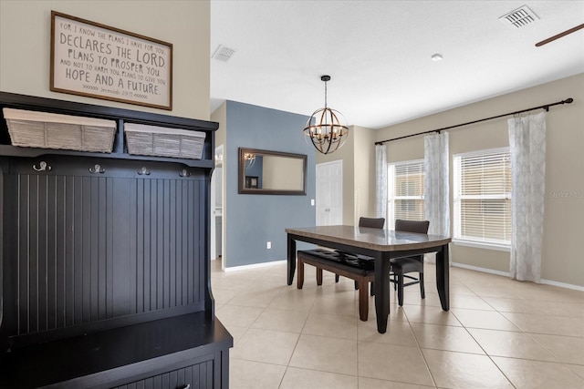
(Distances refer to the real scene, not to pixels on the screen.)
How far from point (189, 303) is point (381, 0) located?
2.49 m

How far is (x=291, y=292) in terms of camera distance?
3.37 m

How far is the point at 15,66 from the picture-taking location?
0.97 m

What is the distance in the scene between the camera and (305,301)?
10.1ft

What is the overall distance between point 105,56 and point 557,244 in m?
4.97

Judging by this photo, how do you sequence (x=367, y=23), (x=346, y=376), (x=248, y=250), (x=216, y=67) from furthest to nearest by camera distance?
(x=248, y=250) > (x=216, y=67) > (x=367, y=23) > (x=346, y=376)

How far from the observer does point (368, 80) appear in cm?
371

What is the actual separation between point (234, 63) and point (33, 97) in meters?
2.63

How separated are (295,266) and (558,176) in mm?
3581

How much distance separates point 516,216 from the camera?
390 cm

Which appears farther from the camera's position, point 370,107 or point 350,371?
point 370,107

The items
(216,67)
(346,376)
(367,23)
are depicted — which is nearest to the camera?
(346,376)

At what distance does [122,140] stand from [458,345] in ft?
8.39

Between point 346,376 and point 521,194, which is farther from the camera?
point 521,194

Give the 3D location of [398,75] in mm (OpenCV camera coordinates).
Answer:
(1335, -1501, 3543)

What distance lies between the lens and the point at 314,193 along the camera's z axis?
5.26 m

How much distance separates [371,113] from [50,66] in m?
4.84

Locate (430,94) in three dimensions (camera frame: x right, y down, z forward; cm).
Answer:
(206, -149, 420)

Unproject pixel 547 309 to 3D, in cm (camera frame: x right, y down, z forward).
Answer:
(258, 116, 285)

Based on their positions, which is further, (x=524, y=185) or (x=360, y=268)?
(x=524, y=185)

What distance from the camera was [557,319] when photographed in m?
2.61

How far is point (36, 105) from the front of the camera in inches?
35.0

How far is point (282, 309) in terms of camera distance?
2.86 m
